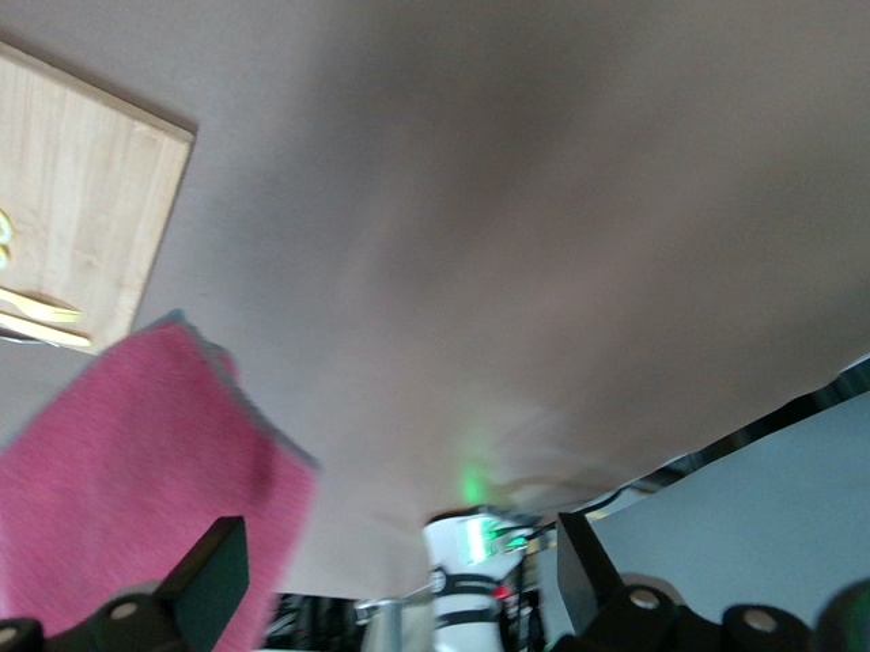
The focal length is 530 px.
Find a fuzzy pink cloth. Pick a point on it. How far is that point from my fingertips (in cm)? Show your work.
Where the fingertips would meet: at (403, 519), depth ≈ 16.4 cm
Fuzzy pink cloth: at (152, 447), depth ≈ 20.2 cm
Ahead = object depth − fingertip depth = 20.2 − 16.4 = 3.8 cm
Right of the fingertips ≈ -9.9 cm
Down from the fingertips ≈ -1.4 cm
Straight-line distance = √(ahead² + right² + down²) = √(3.8² + (-9.9)² + (-1.4)²) = 10.7 cm
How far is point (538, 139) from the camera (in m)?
0.43
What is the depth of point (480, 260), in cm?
53.5
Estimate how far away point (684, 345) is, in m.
0.66
